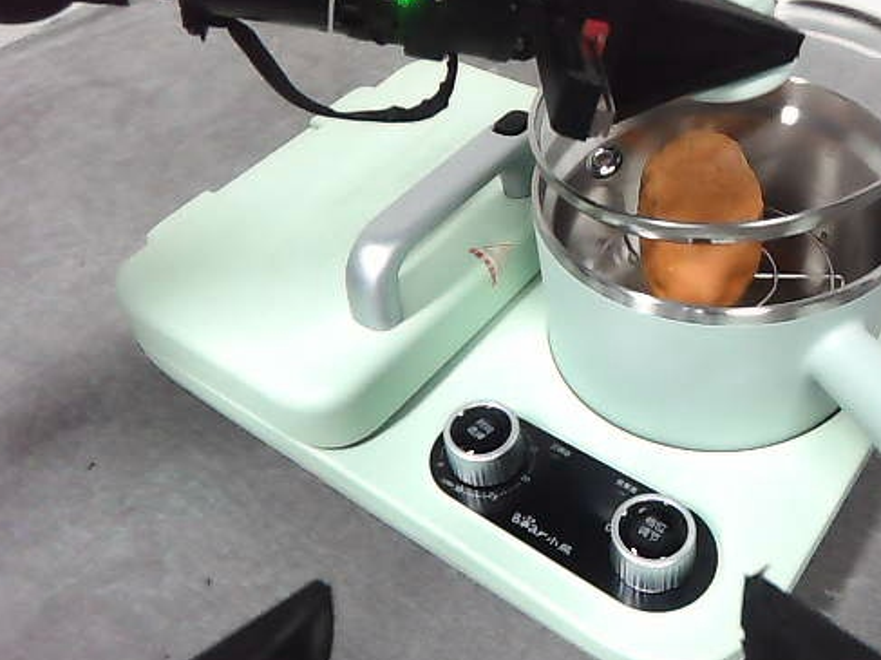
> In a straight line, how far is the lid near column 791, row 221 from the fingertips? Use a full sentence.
The distance separating the lid near column 791, row 221 from the fingertips is 21.5 centimeters.
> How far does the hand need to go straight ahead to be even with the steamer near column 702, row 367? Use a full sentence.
Projected onto the approach axis, the distance from the fingertips to the steamer near column 702, row 367 comes to 19.7 centimeters.
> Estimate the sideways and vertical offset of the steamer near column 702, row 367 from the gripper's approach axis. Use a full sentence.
In the gripper's frame, pointing the fingers straight at the steamer near column 702, row 367 calls for a shift of 6.5 centimeters to the right and 2.8 centimeters down.
